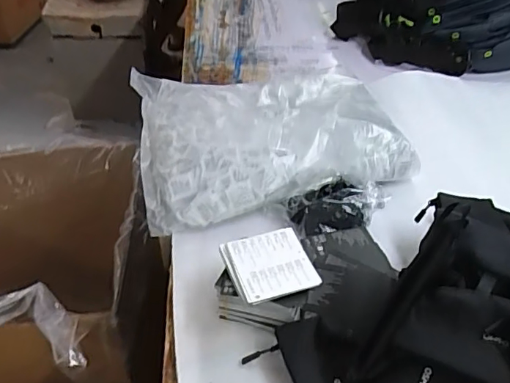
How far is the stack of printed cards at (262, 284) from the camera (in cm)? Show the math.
Endpoints: (215, 281), (322, 281)
True size ~ 13.6 cm
Apparent size = 322 - 215 = 107 px
Focal length ~ 520 px
Distance = focal length * true size / apparent size = 520 * 13.6 / 107 = 66.1 cm
